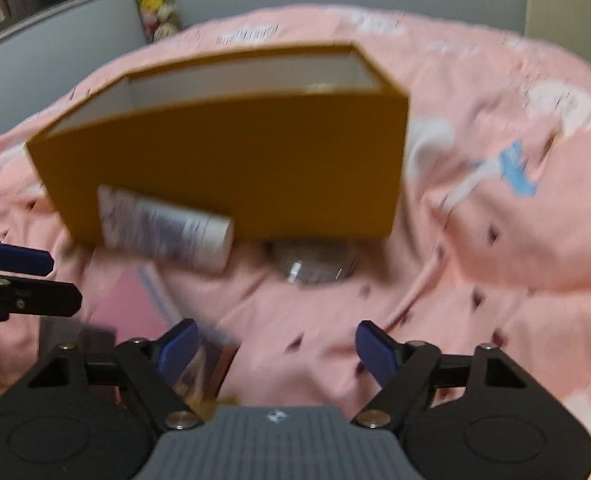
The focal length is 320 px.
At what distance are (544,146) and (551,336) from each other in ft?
0.731

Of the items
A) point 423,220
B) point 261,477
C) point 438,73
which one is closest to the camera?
point 261,477

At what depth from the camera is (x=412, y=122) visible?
0.301m

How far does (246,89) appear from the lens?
374 mm

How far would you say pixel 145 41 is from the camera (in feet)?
6.142

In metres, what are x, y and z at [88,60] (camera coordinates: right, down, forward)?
(-1.190, -1.062, 1.413)

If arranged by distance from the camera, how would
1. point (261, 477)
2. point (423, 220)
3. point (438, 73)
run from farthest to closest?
point (438, 73)
point (423, 220)
point (261, 477)

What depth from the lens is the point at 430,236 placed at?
0.250 m

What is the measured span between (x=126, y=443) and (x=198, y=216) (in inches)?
7.64

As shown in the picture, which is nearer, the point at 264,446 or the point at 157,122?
the point at 264,446

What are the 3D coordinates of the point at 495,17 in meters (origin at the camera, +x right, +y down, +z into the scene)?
(1.292, -1.410, 1.412)

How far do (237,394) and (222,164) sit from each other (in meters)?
0.151

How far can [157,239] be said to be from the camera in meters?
0.234

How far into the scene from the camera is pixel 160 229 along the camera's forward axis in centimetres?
22.9

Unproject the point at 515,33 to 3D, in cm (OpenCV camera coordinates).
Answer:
(144.1, -133.6, 143.1)

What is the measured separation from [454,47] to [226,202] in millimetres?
785

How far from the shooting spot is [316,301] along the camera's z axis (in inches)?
8.67

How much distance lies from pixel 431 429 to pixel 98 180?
0.261 metres

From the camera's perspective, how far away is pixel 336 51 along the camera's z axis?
340mm

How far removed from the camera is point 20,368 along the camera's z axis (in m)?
0.188

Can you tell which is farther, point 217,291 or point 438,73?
point 438,73

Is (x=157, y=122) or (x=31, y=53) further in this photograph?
(x=31, y=53)

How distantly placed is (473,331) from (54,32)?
2.043m
